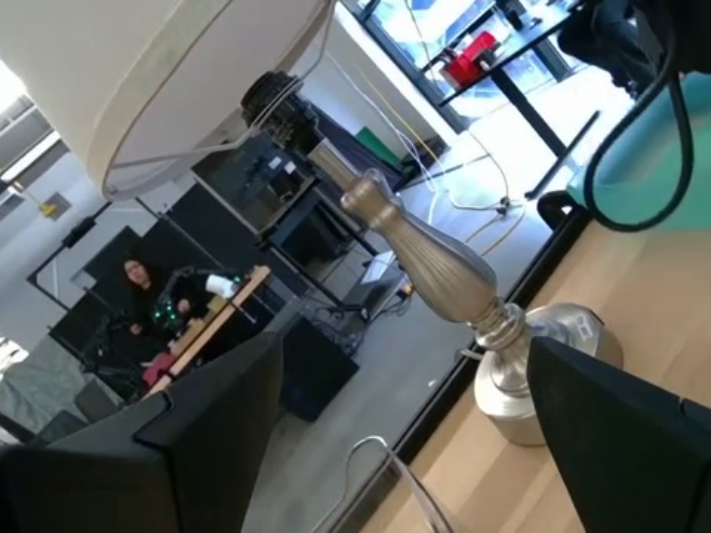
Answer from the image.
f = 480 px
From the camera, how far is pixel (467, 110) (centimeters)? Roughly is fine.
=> 470cm
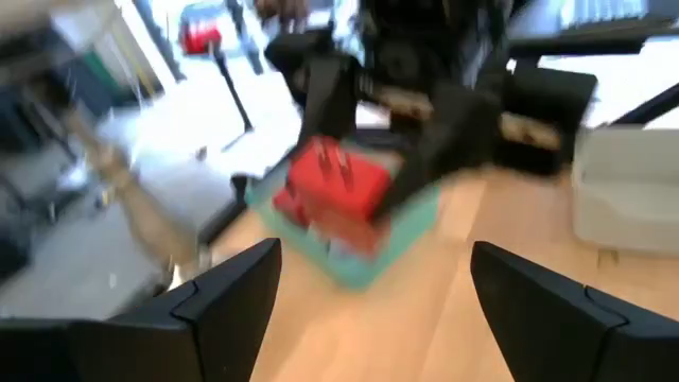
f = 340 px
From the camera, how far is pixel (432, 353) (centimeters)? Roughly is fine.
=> 34cm
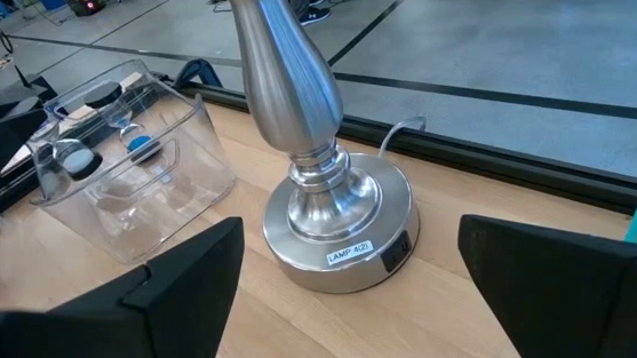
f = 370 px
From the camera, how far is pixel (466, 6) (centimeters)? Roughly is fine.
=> 249cm
